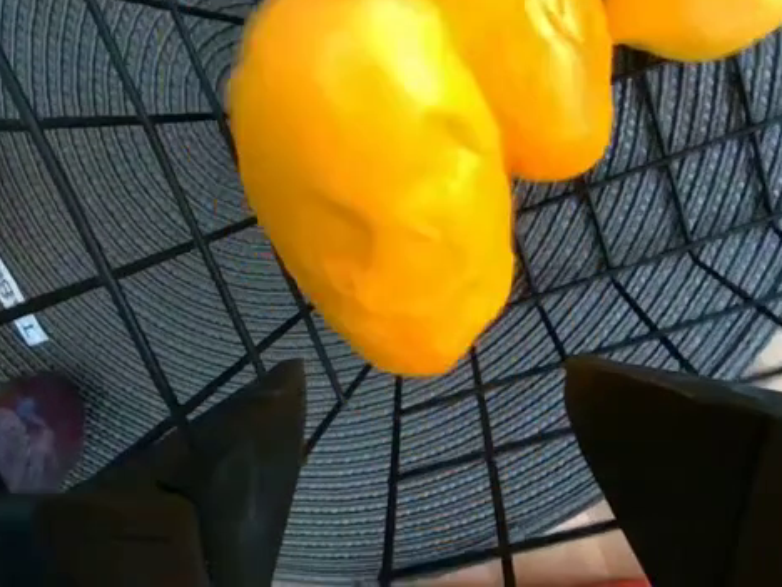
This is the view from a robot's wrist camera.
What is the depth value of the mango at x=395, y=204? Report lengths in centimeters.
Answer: approx. 10.4 cm
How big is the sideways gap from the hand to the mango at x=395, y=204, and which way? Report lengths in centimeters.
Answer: left: 1.0 cm
